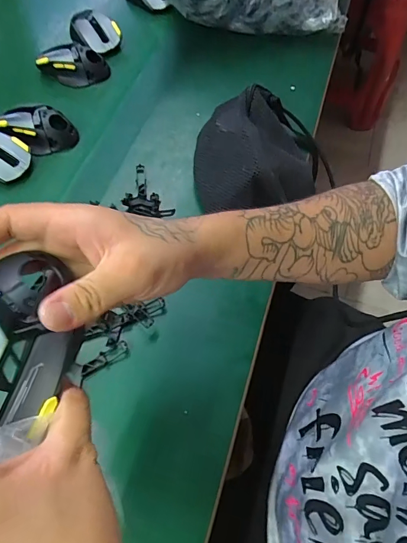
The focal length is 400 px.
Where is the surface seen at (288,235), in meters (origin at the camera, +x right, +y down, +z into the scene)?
(0.069, -0.029, 0.320)

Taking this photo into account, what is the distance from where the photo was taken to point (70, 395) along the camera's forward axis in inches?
9.18

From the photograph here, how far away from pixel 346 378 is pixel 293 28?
1.969 ft

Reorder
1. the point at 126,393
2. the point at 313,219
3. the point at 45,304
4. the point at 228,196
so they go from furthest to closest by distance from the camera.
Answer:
the point at 228,196
the point at 126,393
the point at 313,219
the point at 45,304

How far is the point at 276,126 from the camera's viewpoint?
51.8 cm

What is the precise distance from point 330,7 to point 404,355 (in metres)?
0.625

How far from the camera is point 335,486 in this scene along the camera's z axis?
32.3cm

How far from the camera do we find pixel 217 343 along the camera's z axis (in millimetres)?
456

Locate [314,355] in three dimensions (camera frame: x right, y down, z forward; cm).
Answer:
(19.1, 14.4, 68.4)

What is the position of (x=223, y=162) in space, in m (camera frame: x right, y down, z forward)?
(0.025, -0.136, 0.496)

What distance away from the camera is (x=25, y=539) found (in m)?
0.175

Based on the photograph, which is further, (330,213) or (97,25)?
(97,25)

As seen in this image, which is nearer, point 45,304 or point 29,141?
point 45,304

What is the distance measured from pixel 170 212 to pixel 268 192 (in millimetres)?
127

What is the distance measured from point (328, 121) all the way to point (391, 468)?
148.8 cm

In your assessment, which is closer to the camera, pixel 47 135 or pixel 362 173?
pixel 47 135

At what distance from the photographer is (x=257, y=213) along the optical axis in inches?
12.48

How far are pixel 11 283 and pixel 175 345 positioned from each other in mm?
249

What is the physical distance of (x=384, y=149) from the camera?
1707 mm

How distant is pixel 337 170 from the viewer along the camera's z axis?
1.757 meters

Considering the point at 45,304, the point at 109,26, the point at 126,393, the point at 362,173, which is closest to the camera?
the point at 45,304

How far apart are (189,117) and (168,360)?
1.228 feet

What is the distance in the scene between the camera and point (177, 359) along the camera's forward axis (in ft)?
1.465
